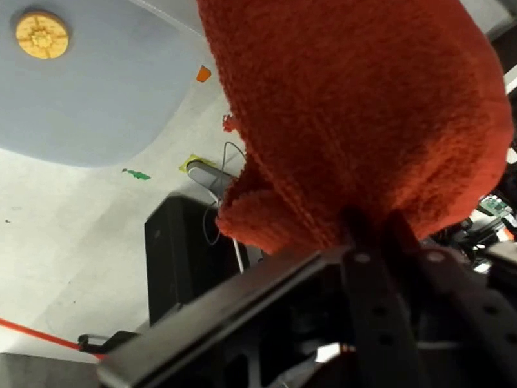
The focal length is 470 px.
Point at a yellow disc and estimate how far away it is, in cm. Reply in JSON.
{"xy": [42, 35], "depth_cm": 72.4}
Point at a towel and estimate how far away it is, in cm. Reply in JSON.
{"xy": [346, 66], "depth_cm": 17.0}
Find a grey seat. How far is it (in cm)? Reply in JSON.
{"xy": [93, 86], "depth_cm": 81.2}
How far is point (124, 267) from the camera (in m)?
1.895
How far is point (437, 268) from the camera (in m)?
0.125
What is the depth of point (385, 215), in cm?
15.9
